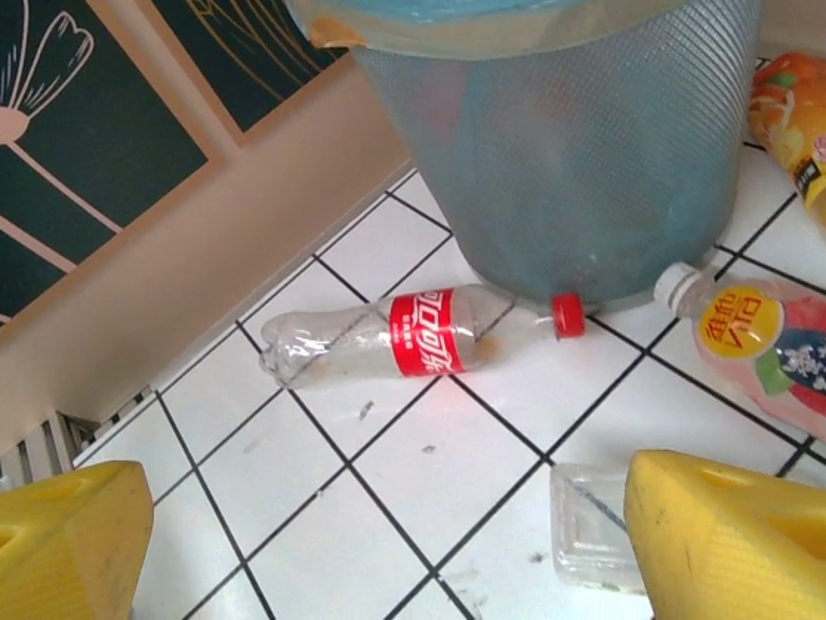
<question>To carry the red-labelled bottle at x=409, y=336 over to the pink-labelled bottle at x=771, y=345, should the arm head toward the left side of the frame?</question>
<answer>No</answer>
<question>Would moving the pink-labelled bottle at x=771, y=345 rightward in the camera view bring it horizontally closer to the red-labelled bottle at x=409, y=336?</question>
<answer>No</answer>
